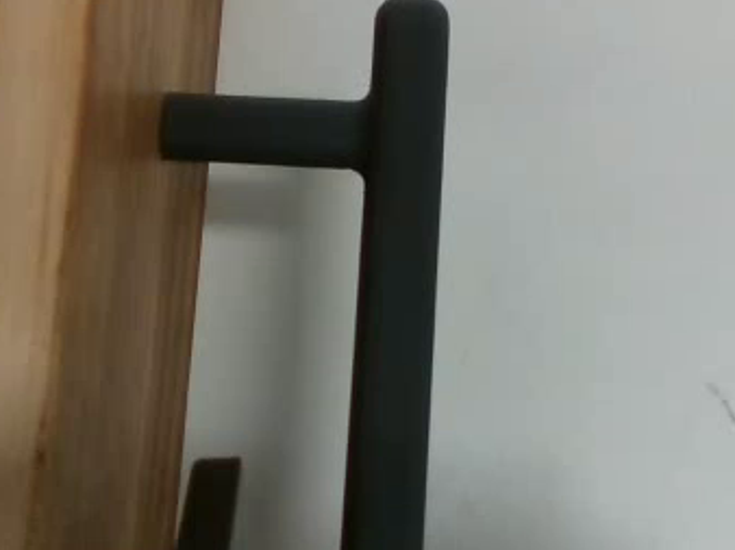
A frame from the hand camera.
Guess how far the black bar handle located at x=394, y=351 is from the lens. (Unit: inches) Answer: 9.3 inches
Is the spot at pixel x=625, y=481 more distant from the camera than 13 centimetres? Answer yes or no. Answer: yes
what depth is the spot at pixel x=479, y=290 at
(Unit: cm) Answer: 30.8 centimetres
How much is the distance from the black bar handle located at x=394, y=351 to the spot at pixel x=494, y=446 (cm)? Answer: 7.1 centimetres
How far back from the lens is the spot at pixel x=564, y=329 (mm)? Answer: 304 millimetres
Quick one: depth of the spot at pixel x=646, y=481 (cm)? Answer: 29.4 centimetres
